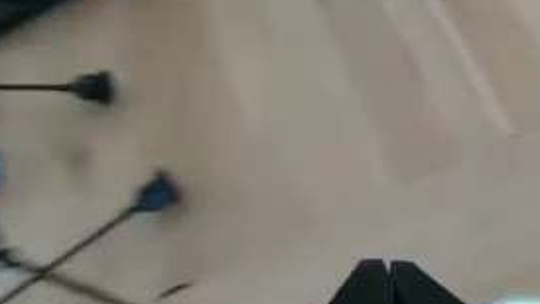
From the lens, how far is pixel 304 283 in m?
0.303

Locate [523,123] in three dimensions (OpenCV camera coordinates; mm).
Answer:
(183, -21, 446)

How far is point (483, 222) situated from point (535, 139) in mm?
47

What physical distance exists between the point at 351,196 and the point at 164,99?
0.674ft

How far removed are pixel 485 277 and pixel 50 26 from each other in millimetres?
557

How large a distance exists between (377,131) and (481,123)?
79 mm

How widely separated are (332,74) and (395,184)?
0.116 meters

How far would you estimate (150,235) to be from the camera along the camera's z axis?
0.527 m

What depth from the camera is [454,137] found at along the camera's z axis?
462 millimetres

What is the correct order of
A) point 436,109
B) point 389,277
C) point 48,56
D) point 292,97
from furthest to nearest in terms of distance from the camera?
point 48,56, point 292,97, point 436,109, point 389,277

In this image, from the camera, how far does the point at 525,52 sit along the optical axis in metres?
0.469

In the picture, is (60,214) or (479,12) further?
(60,214)

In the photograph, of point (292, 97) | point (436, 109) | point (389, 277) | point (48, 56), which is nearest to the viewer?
point (389, 277)

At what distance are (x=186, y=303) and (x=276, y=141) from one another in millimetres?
221

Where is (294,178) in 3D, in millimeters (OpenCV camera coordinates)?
(20, 21, 500)

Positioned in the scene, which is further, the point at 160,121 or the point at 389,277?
the point at 160,121

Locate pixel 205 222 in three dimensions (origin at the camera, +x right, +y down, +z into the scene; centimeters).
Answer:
(-4.9, 5.6, 51.4)

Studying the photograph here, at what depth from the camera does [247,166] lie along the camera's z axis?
521 millimetres

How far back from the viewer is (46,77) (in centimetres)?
65.6

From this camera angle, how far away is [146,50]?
62.1 centimetres

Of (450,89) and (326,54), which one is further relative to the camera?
(326,54)

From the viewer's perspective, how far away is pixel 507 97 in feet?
1.505

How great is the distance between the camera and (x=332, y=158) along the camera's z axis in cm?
49.4
